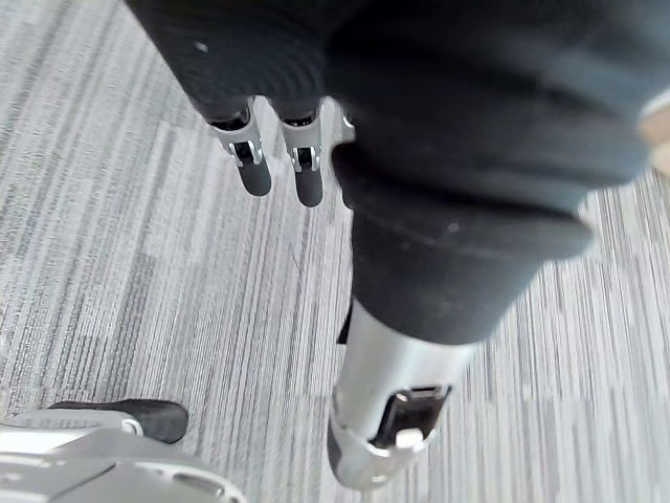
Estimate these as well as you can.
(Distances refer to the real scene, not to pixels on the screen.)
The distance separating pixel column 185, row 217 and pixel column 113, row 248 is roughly 11.9 centimetres.
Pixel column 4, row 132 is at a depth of 47.1 centimetres.
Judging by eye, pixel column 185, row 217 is 56.6 centimetres from the camera.
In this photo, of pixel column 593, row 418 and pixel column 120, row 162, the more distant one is pixel column 593, row 418.
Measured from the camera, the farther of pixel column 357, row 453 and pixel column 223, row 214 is pixel column 223, row 214.
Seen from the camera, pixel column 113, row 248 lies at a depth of 50.9 centimetres.
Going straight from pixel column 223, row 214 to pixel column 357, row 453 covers 52.7 centimetres.
